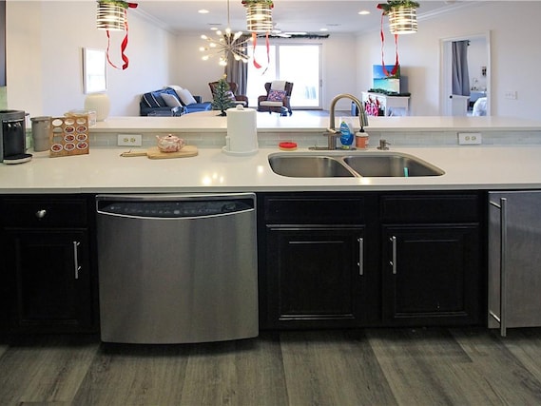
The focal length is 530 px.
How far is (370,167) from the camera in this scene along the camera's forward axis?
3116 millimetres

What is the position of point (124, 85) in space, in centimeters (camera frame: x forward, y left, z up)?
(923, 255, 205)

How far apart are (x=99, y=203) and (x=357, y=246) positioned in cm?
114

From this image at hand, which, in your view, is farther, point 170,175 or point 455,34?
point 455,34

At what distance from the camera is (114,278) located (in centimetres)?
228

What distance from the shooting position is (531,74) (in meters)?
6.96

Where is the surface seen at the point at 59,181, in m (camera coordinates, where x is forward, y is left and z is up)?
(2.37, 0.95, 0.10)

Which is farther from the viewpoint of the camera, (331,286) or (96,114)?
(96,114)

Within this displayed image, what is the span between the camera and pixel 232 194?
89.2 inches

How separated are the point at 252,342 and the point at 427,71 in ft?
29.9

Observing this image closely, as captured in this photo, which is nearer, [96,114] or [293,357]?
[293,357]

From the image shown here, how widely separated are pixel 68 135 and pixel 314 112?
12656mm

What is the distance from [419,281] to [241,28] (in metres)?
11.9

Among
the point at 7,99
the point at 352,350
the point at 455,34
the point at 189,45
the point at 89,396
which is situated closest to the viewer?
the point at 89,396

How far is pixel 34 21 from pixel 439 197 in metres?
2.64

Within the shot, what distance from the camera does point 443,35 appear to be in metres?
9.64

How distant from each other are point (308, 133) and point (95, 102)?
1.41m

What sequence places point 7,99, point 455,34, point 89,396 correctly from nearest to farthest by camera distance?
point 89,396, point 7,99, point 455,34

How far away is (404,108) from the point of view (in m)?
11.5

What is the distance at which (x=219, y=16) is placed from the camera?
10986 millimetres

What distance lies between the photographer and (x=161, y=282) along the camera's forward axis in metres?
2.27

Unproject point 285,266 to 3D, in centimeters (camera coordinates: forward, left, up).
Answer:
(239, -7, -29)

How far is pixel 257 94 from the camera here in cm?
1569
